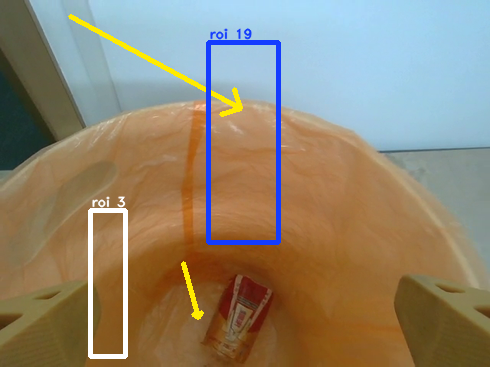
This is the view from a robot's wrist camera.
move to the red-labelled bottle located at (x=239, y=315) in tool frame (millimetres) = left: 5, down: 221 and forward: 174
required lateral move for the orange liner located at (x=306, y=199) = right
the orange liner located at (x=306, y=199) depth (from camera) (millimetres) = 262
